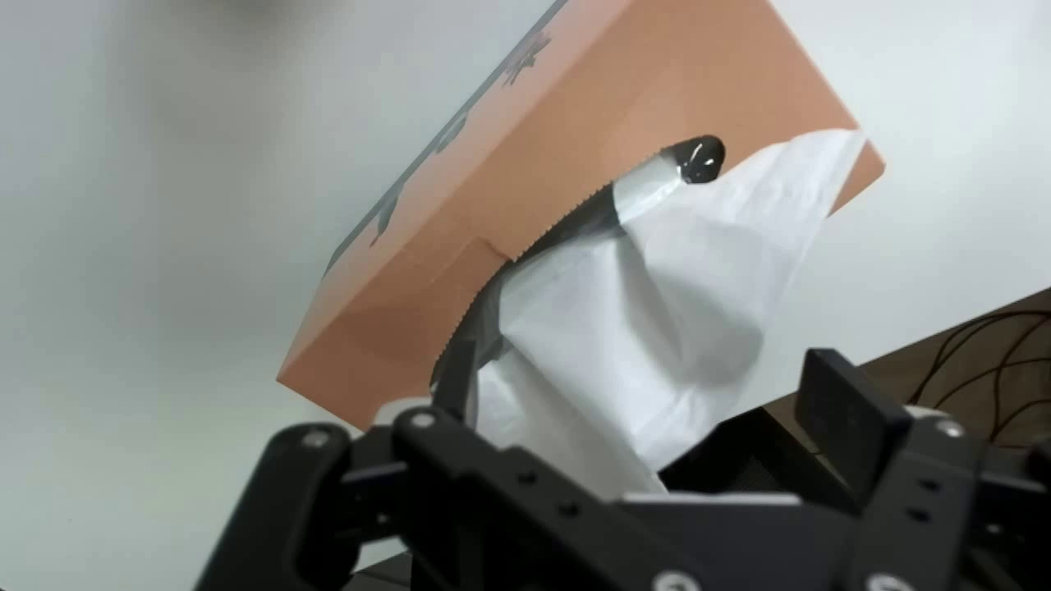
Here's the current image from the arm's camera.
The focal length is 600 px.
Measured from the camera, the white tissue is 7.2 in away.
